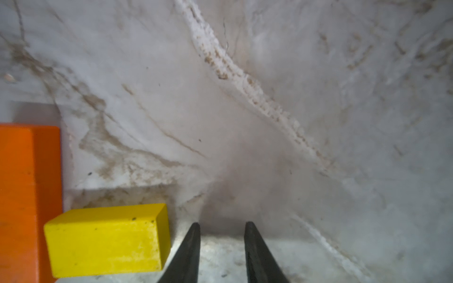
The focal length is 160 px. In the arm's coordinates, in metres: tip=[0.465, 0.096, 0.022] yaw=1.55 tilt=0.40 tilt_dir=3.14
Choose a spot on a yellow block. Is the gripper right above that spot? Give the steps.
Yellow block: pixel (108, 239)
Spot straight below the gripper: (224, 226)
Error right in the image ≈ -0.061 m
Error up in the image ≈ 0.002 m
Image right, in the arm's axes = (cos(yaw), sin(yaw)) = (cos(1.55), sin(1.55)) = (0.021, 1.000)
Image up, in the arm's axes = (-sin(yaw), cos(yaw)) = (-1.000, 0.021)
Move = error right × image right + error up × image up = -0.061 × (0.021, 1.000) + 0.002 × (-1.000, 0.021) = (-0.003, -0.061) m
New position = tip + move = (0.465, 0.096) + (-0.003, -0.061) = (0.462, 0.035) m
Length of the move = √((-0.003)² + (-0.061)²) = 0.061 m
Lined up (within 0.02 m)? 0.061 ≥ 0.02, so no
